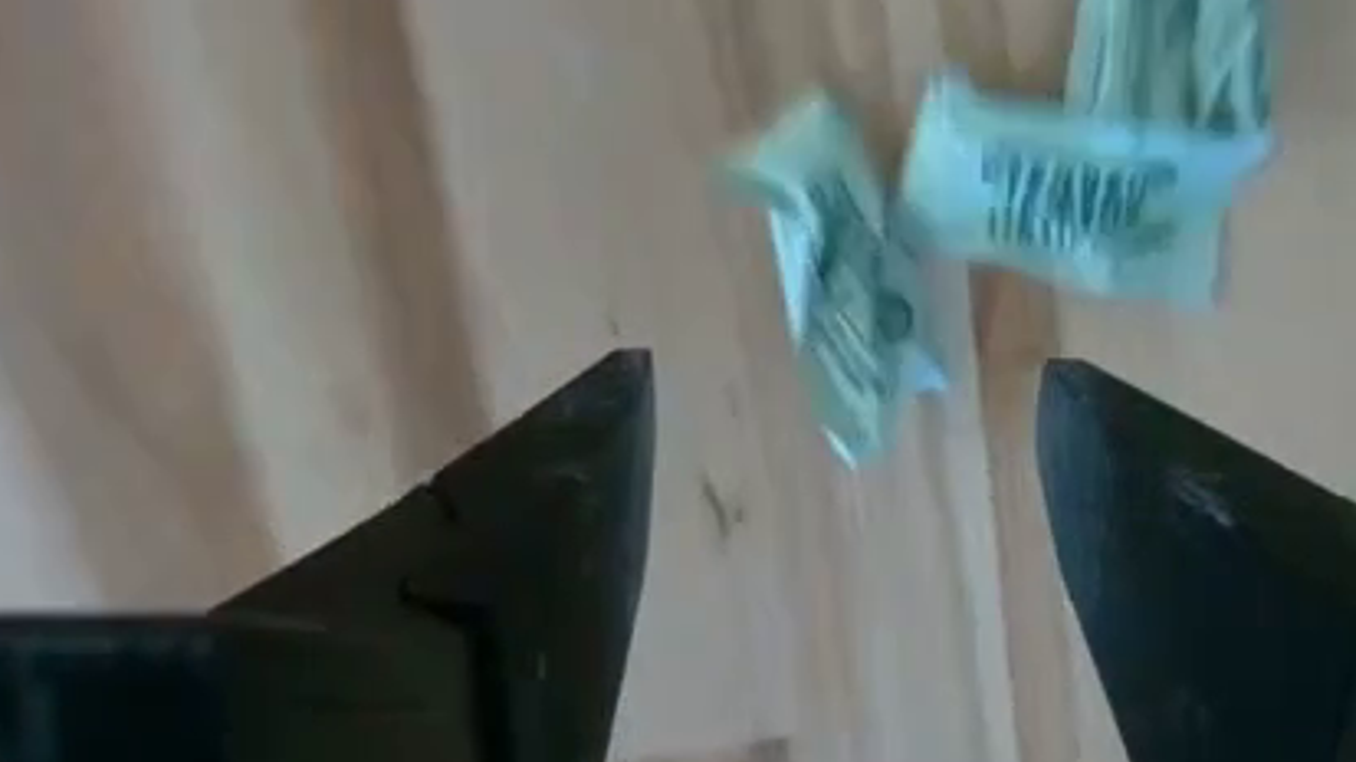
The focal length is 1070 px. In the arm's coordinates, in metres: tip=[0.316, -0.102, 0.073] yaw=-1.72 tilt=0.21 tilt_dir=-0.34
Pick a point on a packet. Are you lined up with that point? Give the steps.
Packet: at (842, 251)
Going straight down, the gripper lands at: (811, 279)
Offset right in the picture ≈ 0.005 m
Offset up in the picture ≈ 0.004 m
Picture right, in the arm's axes = (cos(yaw), sin(yaw)) = (cos(-1.72), sin(-1.72)) = (-0.149, -0.989)
Picture up, in the arm's axes = (-sin(yaw), cos(yaw)) = (0.989, -0.149)
Move = offset right × picture right + offset up × picture up = 0.005 × (-0.149, -0.989) + 0.004 × (0.989, -0.149) = (0.003, -0.006) m
New position = tip + move = (0.316, -0.102) + (0.003, -0.006) = (0.319, -0.108) m
Distance to move = √(0.003² + (-0.006)²) = 0.007 m
Lined up (within 0.02 m)? 0.007 < 0.02, so yes
